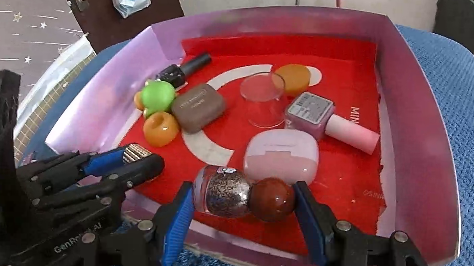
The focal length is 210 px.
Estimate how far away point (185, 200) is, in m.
0.100
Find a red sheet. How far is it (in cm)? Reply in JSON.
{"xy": [347, 182], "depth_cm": 13.2}
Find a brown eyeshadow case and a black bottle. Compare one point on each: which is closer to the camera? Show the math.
Brown eyeshadow case: at (200, 105), depth ≈ 19.2 cm
Black bottle: at (174, 74), depth ≈ 23.8 cm
Compare the depths: 19.2 < 23.8
Closer to the camera: brown eyeshadow case
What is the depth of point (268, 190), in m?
0.105
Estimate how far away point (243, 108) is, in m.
0.203
